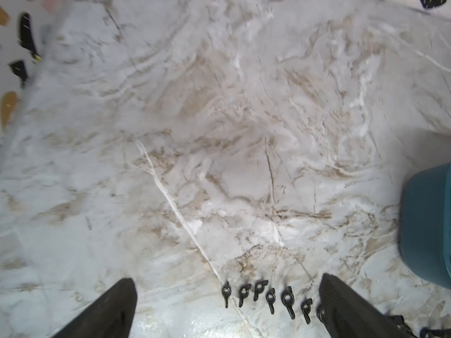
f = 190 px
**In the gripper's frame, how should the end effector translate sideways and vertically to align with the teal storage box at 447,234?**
Right 23.9 centimetres, down 5.7 centimetres

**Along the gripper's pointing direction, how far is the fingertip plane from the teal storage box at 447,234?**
About 9.8 centimetres

